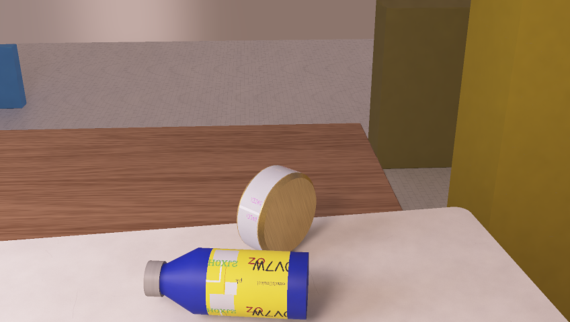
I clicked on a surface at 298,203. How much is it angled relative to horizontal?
around 90°

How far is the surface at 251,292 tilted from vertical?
around 20°

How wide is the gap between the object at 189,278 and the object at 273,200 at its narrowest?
around 32 millimetres

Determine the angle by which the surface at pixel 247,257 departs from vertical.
around 82°

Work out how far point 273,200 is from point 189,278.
around 112 millimetres

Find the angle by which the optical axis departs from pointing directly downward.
around 66°

